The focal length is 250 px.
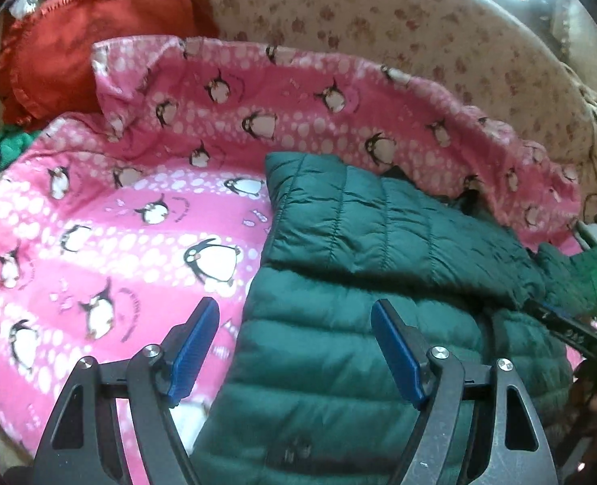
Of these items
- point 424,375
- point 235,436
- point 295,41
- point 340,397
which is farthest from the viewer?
point 295,41

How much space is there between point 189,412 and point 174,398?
0.08m

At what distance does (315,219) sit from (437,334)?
12.3cm

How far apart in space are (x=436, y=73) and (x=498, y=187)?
0.21 m

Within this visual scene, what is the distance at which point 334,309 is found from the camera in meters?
0.15

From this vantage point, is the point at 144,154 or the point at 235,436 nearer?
the point at 235,436

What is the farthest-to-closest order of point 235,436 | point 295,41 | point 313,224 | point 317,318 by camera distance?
1. point 295,41
2. point 313,224
3. point 317,318
4. point 235,436

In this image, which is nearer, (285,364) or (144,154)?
(285,364)

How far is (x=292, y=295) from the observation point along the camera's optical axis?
155mm

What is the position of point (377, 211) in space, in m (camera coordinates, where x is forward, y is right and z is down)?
(0.198, 0.065, -0.025)

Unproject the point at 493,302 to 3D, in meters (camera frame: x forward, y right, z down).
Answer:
(0.174, 0.181, 0.056)

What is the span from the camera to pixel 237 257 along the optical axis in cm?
19.9

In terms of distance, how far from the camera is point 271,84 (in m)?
0.28

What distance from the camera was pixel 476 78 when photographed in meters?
0.26

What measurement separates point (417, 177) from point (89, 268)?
406 mm

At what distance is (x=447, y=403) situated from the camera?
4.9 cm

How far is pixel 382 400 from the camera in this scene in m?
0.12

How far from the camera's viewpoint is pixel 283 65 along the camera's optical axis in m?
0.27

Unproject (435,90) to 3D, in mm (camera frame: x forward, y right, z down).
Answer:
(254, 187, -206)

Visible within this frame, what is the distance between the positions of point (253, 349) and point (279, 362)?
0.02m

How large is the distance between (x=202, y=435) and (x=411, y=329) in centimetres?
11.7

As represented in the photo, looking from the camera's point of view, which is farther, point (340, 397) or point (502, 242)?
point (502, 242)

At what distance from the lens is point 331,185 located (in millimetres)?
211
